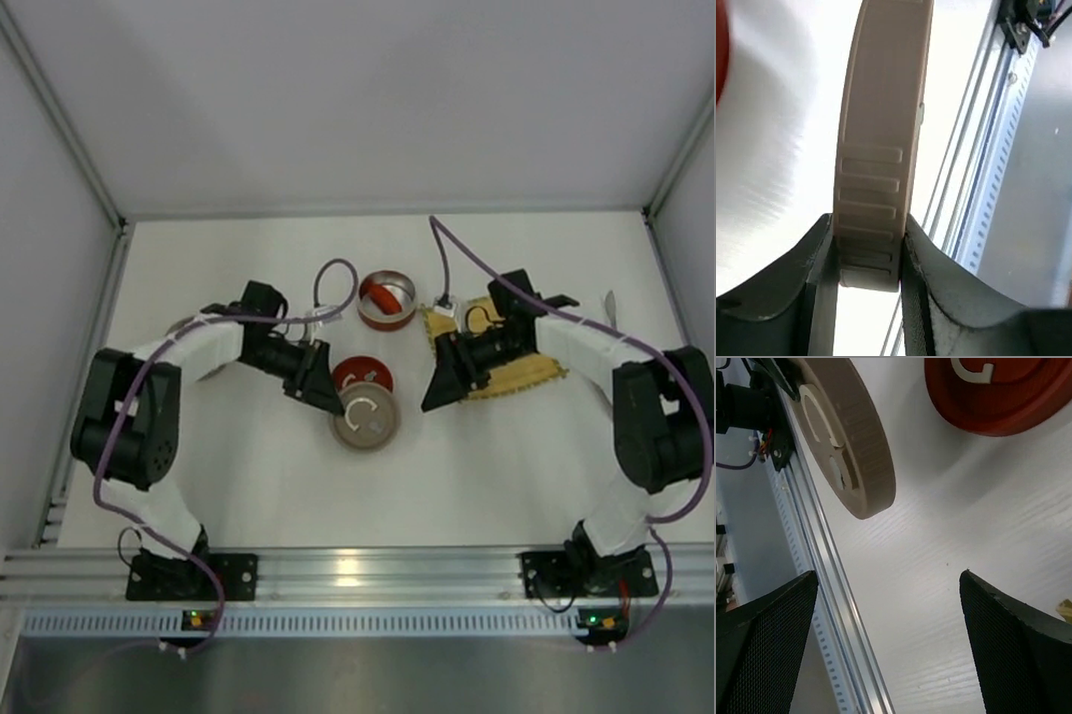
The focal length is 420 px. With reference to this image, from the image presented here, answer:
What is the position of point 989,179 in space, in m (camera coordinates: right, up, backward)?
(0.101, -0.001, -0.457)

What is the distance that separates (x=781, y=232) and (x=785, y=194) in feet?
0.070

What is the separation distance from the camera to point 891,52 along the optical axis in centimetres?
11.2

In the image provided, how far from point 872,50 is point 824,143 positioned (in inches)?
5.68

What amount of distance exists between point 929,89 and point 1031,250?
1.174 feet

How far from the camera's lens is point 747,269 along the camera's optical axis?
0.711ft

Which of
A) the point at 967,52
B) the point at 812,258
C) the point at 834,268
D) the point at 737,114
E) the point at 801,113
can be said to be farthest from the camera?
the point at 967,52

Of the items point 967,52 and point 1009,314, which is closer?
point 1009,314

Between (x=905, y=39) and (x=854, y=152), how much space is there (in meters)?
0.034

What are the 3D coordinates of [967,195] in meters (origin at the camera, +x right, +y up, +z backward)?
(0.071, -0.017, -0.422)

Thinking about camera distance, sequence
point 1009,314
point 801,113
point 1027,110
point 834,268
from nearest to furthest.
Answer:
point 1009,314 → point 834,268 → point 801,113 → point 1027,110

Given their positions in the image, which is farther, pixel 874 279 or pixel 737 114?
pixel 737 114

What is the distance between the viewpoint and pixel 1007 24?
0.438 m

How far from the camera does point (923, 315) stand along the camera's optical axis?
77mm

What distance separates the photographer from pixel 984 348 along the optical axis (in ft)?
0.151

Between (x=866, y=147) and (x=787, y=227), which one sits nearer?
(x=866, y=147)

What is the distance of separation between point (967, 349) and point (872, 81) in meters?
0.078

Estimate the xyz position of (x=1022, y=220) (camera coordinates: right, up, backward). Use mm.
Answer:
(165, -54, -559)

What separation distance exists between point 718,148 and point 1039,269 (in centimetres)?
56.9

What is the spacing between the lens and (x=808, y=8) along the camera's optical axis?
0.228 m

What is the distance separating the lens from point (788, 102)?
225 millimetres

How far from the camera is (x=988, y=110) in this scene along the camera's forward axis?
1.447 feet

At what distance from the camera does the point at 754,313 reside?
0.214ft
